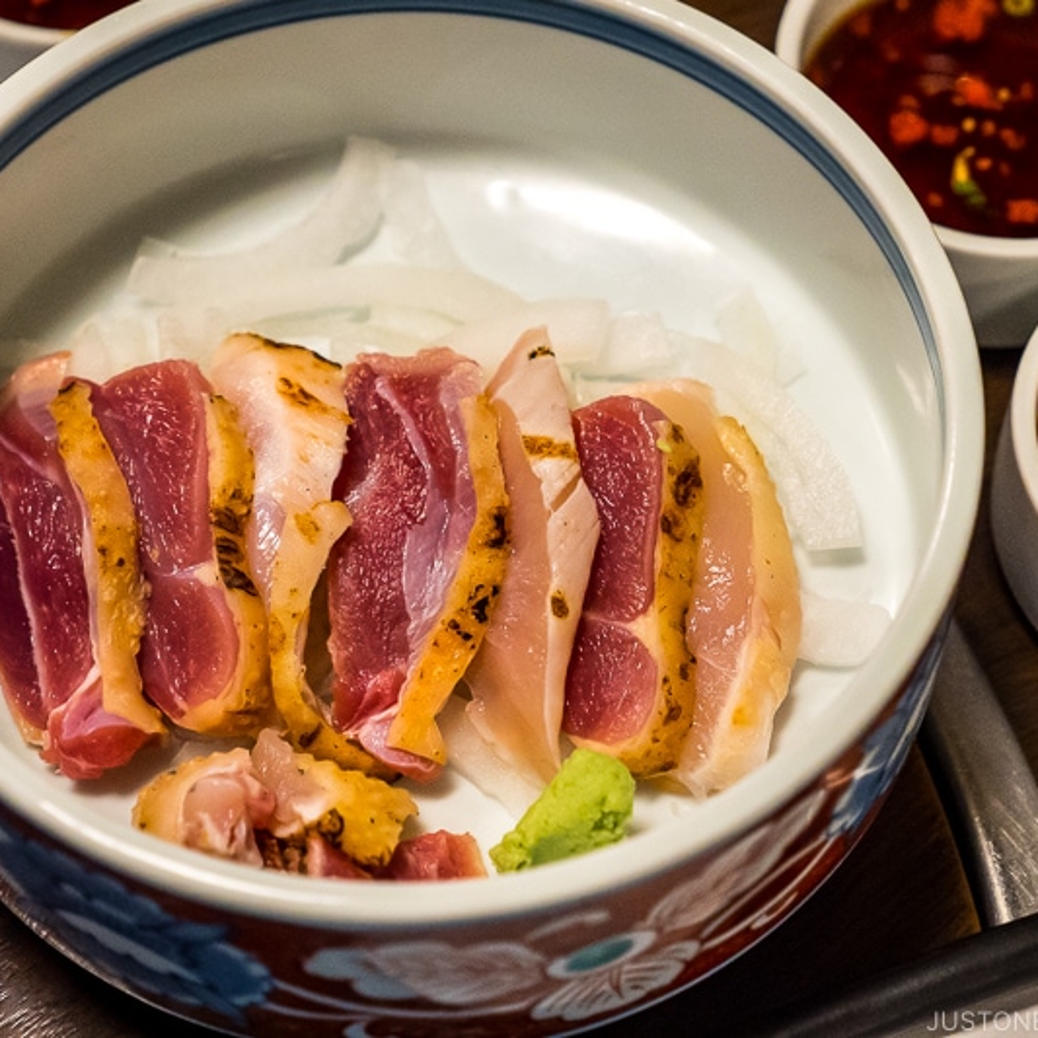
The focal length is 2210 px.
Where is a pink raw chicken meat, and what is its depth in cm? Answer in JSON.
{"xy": [534, 565], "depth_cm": 26.9}
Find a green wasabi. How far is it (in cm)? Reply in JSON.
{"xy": [571, 813], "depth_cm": 25.1}
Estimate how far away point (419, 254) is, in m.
0.32
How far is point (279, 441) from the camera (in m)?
0.27
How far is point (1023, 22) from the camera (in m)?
0.36
